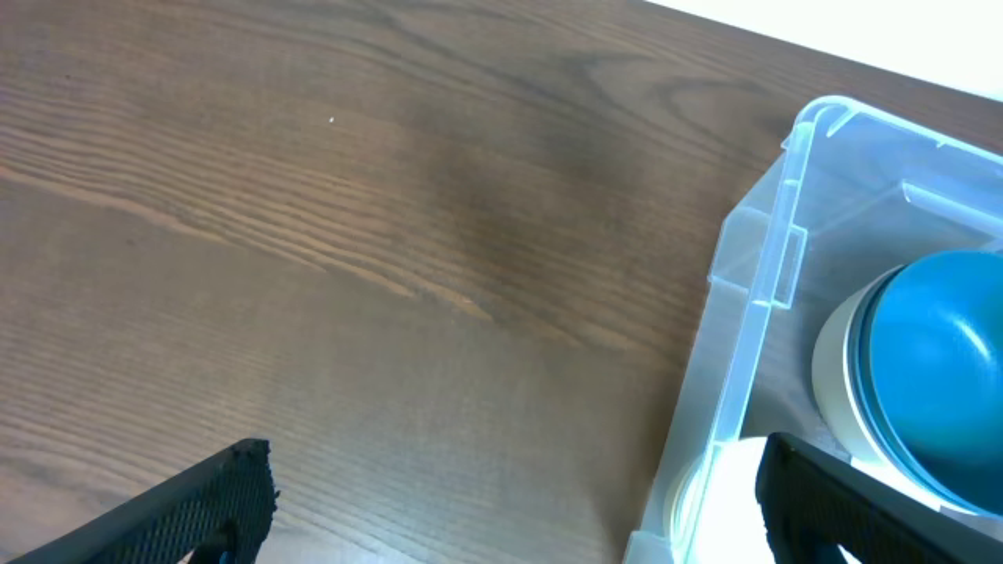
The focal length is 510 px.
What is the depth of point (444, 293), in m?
0.401
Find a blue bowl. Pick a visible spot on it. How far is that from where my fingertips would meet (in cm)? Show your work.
Where the fingertips would meet: at (499, 463), depth ≈ 9.5 cm
Blue bowl: at (931, 326), depth ≈ 38.2 cm
Forward = object depth - fingertip depth = 38.2 - 9.5 = 28.7 cm
Right of the fingertips ≈ 32.5 cm
Down from the fingertips ≈ -0.1 cm
Total distance = √(forward² + right² + down²) = √(28.7² + 32.5² + (-0.1)²) = 43.4 cm
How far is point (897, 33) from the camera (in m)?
0.470
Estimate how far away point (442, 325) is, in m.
0.395
